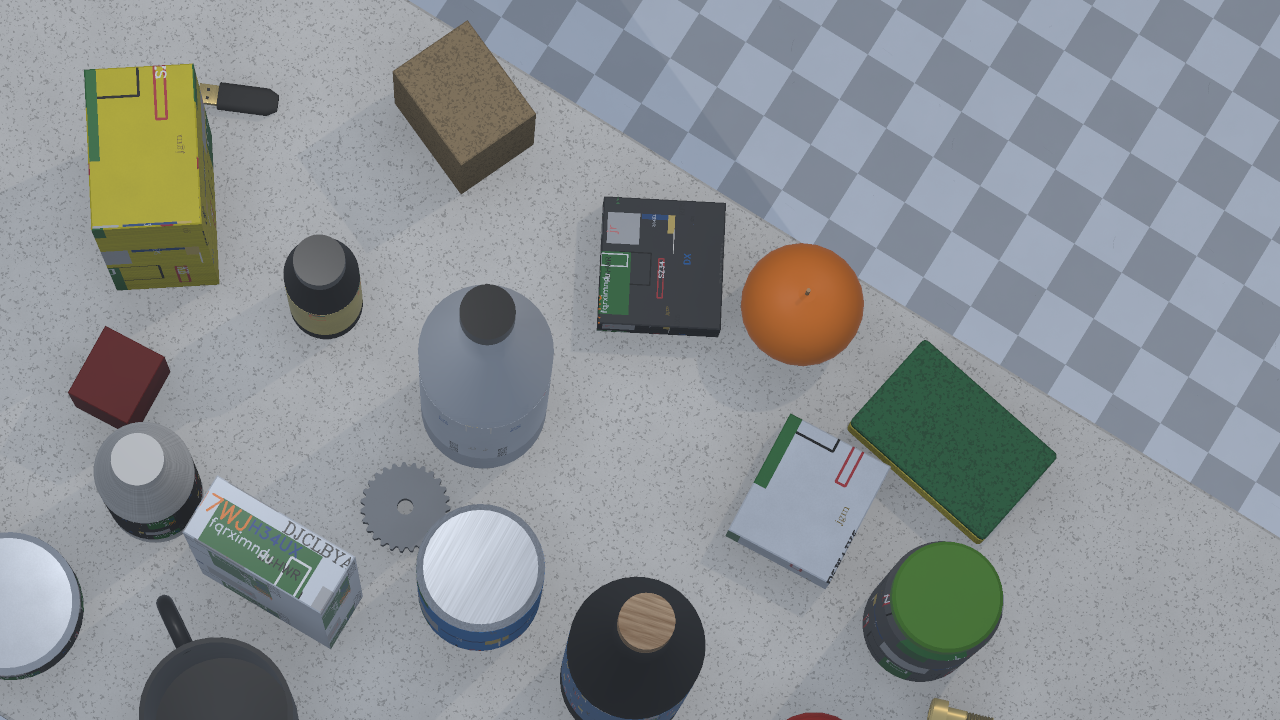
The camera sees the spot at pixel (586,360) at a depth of 8 feet.
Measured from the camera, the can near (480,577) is 7 feet away.
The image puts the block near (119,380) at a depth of 8 feet.
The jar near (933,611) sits 7 feet from the camera.
